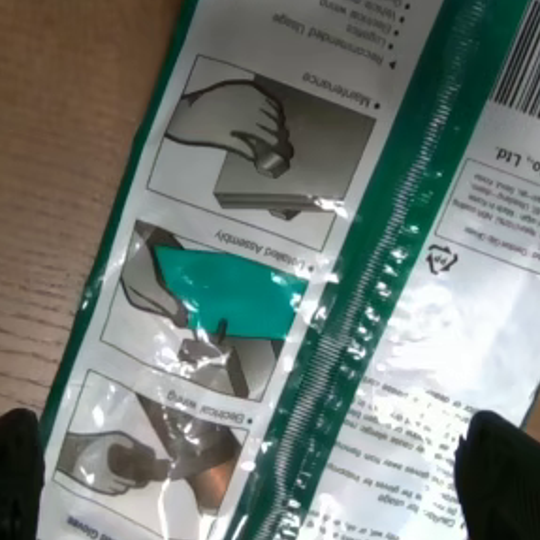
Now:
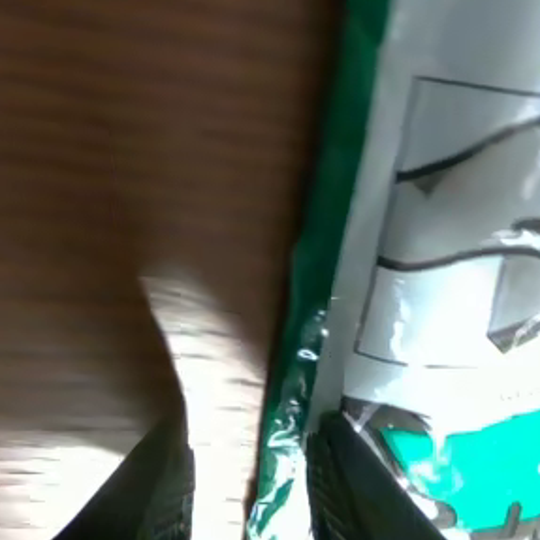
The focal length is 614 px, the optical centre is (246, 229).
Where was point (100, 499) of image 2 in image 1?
on the gripper
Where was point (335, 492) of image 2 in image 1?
on the gripper
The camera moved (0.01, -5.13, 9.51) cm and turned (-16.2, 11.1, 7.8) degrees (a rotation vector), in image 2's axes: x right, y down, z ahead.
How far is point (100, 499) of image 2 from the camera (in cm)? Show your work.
In image 1: it moves with the camera, so can't triangulate
Depth by eye ≈ 6.7 cm
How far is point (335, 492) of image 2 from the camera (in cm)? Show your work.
In image 1: it moves with the camera, so can't triangulate
Depth by eye ≈ 7.2 cm
